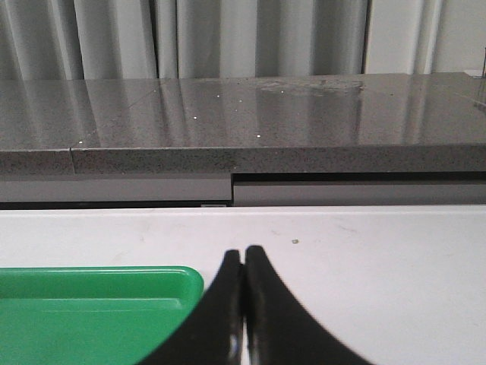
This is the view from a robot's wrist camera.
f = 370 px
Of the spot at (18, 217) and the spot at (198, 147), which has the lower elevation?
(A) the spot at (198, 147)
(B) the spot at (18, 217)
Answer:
B
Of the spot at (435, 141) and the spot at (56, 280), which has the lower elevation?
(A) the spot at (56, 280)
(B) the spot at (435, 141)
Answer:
A
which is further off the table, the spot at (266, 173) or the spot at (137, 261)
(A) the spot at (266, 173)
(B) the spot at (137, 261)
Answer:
A
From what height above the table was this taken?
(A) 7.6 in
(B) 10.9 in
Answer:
B
